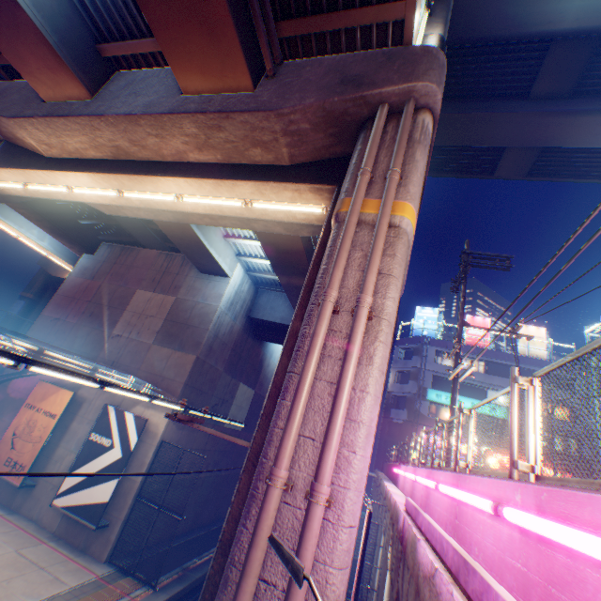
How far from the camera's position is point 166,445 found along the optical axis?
1420cm

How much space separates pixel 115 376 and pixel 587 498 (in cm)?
1512

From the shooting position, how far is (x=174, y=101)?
7875 mm

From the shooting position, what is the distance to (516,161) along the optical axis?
24.7m

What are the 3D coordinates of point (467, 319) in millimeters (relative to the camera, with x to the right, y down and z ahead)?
(21095, 2436, 38031)

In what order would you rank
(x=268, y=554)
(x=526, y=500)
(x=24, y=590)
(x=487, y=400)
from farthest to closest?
(x=24, y=590) → (x=487, y=400) → (x=268, y=554) → (x=526, y=500)

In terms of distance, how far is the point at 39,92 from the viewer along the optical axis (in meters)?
9.37

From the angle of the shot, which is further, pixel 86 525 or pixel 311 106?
pixel 86 525

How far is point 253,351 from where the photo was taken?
2234cm

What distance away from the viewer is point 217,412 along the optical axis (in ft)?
62.1

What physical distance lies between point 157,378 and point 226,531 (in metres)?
13.0

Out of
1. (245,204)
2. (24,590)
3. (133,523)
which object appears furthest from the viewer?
(133,523)

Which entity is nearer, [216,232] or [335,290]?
[335,290]

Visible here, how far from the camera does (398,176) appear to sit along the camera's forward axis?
5.54 meters

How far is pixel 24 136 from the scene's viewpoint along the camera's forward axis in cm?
1023

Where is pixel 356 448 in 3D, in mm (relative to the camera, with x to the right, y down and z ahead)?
(732, 1938, 3938)

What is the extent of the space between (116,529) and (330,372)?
1467 centimetres

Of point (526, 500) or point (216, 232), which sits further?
point (216, 232)

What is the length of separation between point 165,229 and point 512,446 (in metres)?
15.5

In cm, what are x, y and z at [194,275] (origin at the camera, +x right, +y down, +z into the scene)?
(-651, -153, 1853)

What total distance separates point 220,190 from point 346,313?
19.7 feet

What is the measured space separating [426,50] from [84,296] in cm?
2192

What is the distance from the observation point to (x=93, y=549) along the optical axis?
12.7m
